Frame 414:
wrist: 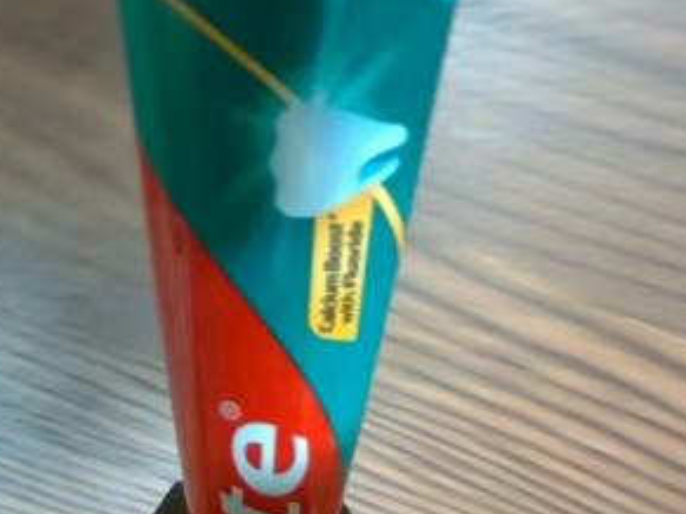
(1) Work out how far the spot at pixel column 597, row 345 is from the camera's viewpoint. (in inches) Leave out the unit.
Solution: 6.9
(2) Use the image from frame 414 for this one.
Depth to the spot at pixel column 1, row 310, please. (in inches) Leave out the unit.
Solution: 5.9
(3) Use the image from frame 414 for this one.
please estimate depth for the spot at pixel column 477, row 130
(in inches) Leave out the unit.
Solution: 6.0
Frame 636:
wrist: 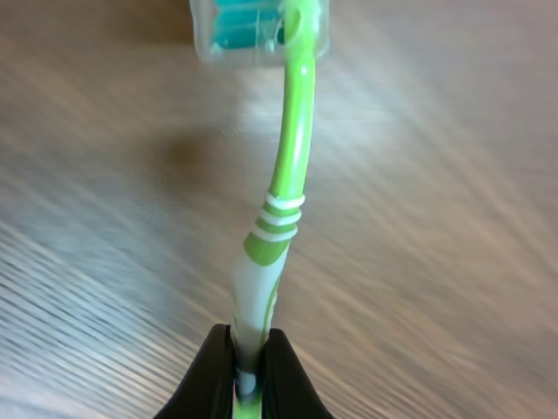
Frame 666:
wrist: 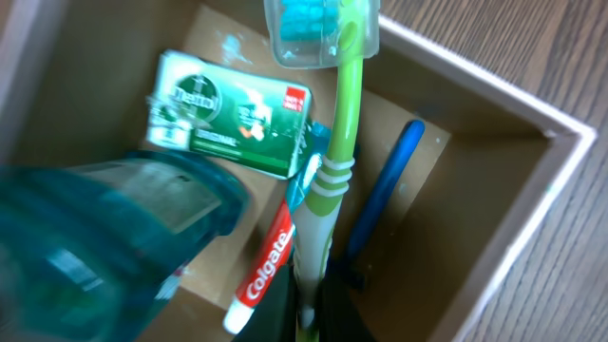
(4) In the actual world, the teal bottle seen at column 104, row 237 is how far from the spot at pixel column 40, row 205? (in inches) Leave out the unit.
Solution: 0.7
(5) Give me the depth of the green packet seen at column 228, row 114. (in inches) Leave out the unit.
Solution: 6.8
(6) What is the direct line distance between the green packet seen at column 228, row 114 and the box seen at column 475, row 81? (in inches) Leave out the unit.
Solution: 4.8
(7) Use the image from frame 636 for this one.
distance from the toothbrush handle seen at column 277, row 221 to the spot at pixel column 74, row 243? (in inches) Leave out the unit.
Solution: 2.7
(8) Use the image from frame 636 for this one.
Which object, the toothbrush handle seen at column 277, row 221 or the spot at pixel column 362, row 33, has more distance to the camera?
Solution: spot at pixel column 362, row 33
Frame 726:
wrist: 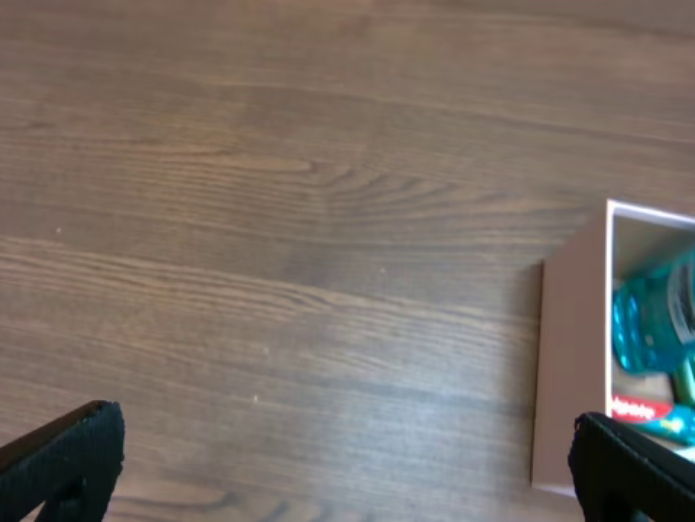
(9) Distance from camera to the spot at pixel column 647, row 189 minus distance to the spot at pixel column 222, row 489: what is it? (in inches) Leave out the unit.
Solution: 4.8
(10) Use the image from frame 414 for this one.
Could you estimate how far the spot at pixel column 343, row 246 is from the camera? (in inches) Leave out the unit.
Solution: 2.1
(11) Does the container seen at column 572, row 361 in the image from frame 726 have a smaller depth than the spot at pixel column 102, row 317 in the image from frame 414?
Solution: no
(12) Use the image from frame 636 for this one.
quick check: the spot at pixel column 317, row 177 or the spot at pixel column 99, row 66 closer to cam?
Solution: spot at pixel column 99, row 66
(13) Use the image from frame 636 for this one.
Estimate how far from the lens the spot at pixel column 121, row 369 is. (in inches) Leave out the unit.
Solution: 5.1
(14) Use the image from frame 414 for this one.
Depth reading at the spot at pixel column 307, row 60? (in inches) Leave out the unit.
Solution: 1.9
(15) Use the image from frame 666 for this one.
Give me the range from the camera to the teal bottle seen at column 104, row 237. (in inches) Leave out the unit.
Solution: 3.6
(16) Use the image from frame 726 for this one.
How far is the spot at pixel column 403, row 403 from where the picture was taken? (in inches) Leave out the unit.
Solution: 14.1
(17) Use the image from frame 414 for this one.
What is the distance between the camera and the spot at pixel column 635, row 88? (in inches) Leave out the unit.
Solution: 6.1
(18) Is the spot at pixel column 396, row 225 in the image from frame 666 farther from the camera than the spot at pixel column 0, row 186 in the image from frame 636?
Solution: yes
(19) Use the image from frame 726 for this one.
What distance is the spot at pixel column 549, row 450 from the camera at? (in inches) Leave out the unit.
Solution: 12.6
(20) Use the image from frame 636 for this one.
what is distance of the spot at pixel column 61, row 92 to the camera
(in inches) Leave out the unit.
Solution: 3.7
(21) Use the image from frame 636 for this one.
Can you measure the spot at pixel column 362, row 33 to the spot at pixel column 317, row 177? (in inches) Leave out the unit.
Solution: 1.6
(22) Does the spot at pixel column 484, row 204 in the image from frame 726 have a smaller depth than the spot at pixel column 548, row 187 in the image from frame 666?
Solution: no
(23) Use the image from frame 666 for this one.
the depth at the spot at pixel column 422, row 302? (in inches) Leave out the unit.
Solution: 5.3
